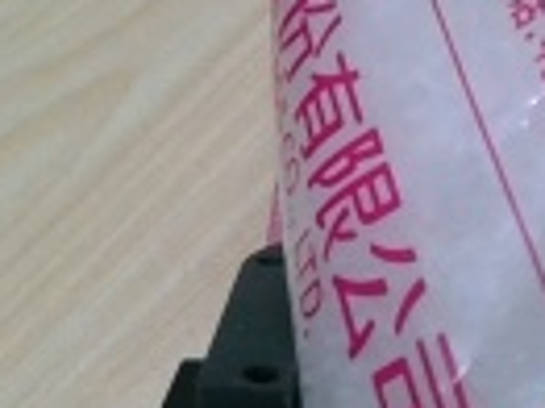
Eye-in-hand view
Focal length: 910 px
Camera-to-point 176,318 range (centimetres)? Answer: 16.3cm.
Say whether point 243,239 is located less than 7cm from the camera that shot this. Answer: no
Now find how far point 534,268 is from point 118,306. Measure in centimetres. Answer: 10.3cm or so.
